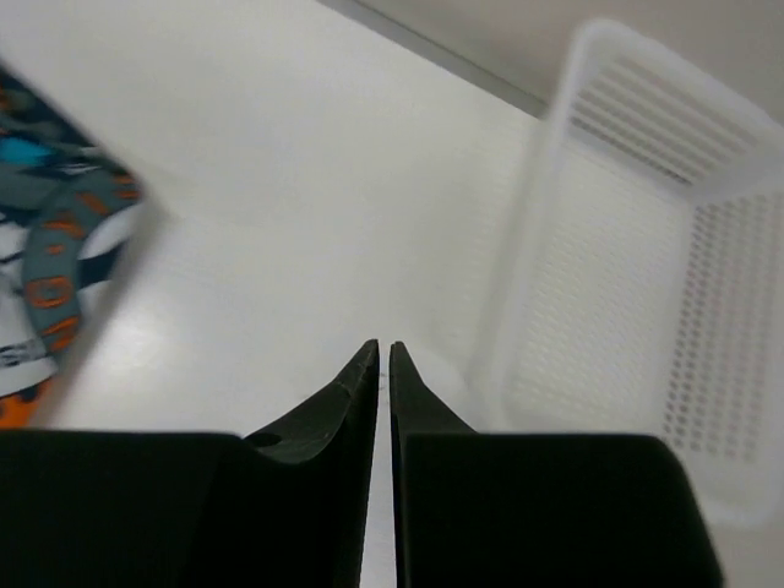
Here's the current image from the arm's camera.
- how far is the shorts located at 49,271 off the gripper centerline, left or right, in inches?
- 8.2 in to the left
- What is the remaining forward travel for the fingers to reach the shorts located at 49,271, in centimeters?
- 11.1 cm
